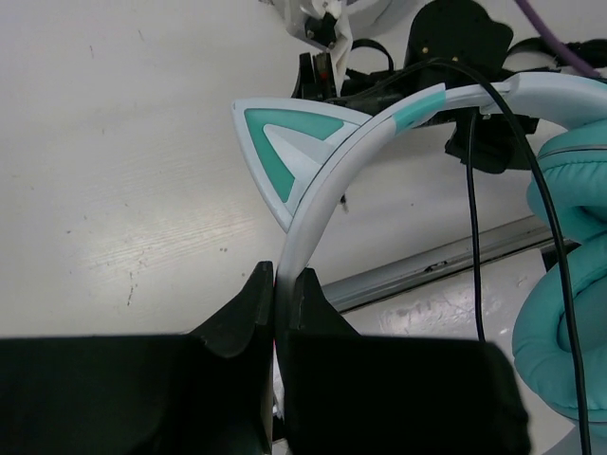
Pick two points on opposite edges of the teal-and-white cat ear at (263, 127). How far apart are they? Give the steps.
True span: about 4.0 cm
Edges: (232, 105), (320, 168)
Apparent span = sqrt((320 - 232)^2 + (168 - 105)^2) = 108 px
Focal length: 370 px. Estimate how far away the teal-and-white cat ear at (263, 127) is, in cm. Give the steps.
Depth = focal length * true span / apparent span = 370 * 4.0 / 108 = 13.7 cm
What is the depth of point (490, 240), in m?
0.517
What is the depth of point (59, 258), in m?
0.450
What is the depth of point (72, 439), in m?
0.029
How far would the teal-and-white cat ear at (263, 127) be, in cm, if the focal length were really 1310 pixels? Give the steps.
Depth = focal length * true span / apparent span = 1310 * 4.0 / 108 = 48.5 cm
